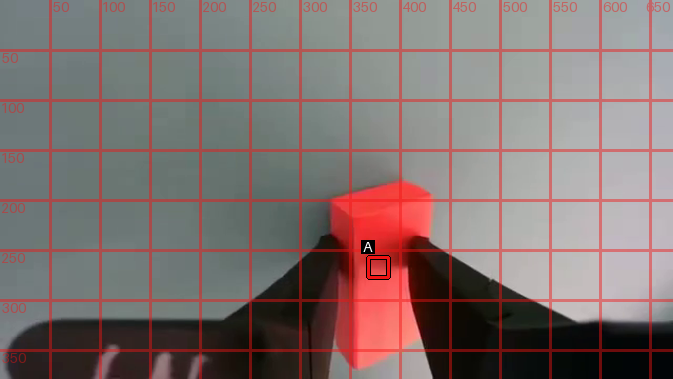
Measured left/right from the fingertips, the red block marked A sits 0.1 cm to the right.
